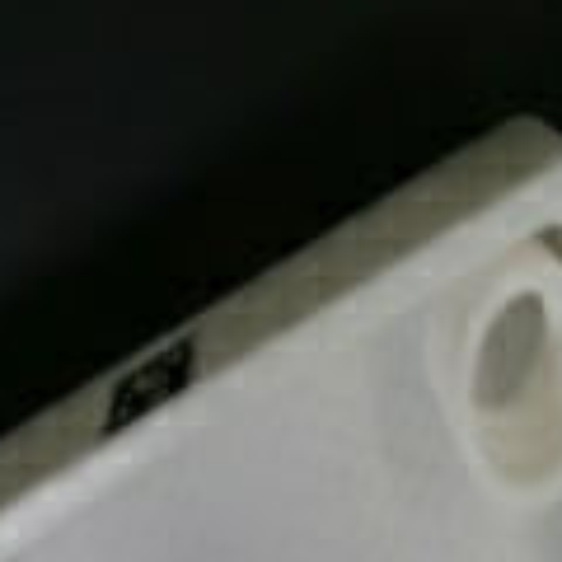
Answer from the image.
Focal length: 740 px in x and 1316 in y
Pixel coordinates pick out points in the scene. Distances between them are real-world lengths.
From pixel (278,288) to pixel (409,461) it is 0.046 metres.
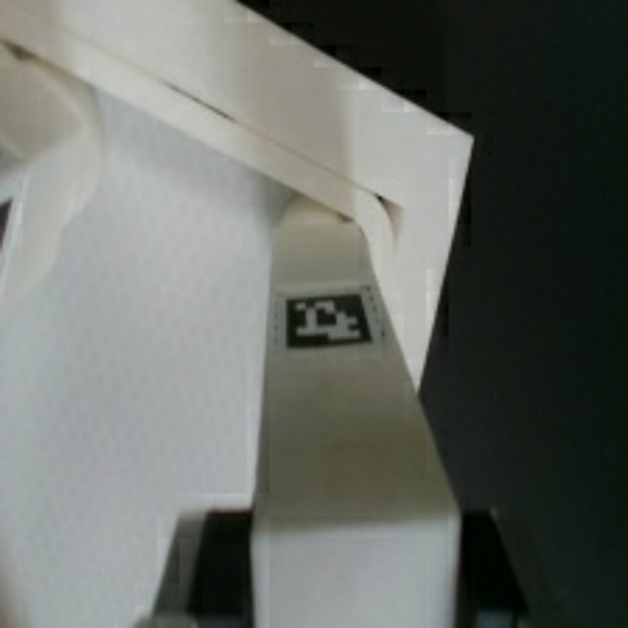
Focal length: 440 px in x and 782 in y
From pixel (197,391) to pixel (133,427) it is 0.030 metres.
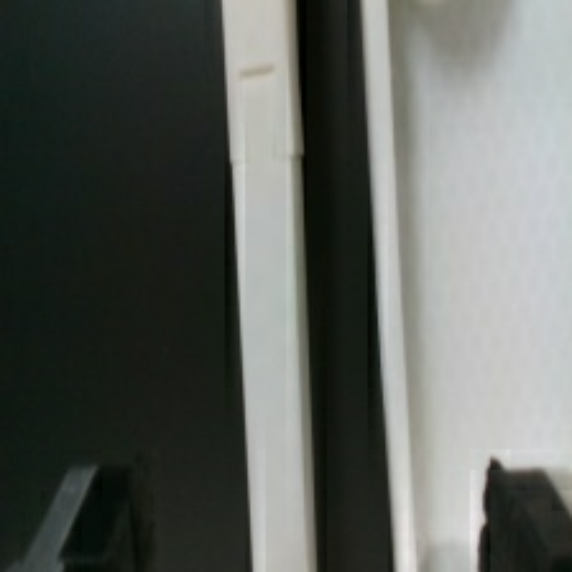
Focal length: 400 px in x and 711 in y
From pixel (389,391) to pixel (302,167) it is 0.060 metres.
